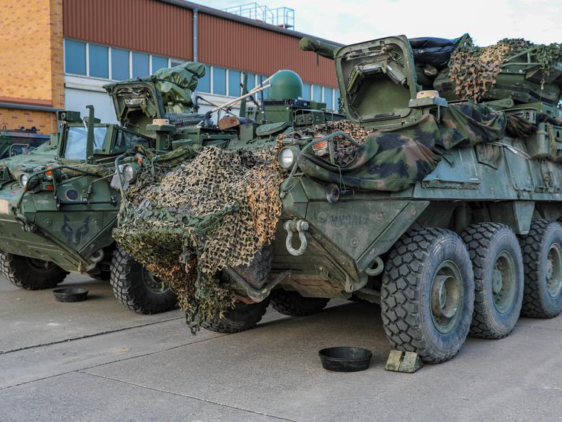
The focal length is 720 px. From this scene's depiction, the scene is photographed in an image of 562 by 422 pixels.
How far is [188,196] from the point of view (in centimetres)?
529

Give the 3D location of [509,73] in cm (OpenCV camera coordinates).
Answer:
(251, -151, 793)

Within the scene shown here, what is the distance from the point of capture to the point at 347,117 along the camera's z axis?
684 centimetres

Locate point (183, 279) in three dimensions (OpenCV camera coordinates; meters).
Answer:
(-0.74, 0.52, 5.51)

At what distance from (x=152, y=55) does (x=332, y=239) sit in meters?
18.2

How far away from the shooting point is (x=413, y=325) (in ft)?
17.4

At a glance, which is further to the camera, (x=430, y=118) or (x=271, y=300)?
(x=271, y=300)

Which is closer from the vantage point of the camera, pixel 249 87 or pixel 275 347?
pixel 275 347

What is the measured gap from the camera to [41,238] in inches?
300

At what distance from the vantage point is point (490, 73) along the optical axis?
26.1 ft

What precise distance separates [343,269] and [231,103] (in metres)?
7.30

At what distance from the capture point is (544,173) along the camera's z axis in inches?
299

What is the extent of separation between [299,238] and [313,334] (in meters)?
2.07

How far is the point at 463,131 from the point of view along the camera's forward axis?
586cm

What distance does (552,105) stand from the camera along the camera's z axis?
27.8ft

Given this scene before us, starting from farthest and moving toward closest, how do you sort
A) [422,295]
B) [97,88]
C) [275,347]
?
[97,88], [275,347], [422,295]

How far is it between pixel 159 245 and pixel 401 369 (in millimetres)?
2006

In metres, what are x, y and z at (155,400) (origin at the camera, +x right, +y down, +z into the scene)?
(-0.84, 1.26, 4.82)

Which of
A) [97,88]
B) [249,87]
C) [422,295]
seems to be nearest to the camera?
[422,295]

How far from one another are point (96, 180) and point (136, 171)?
2.19 m

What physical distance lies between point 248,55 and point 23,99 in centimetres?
812

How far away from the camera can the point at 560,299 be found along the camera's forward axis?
303 inches
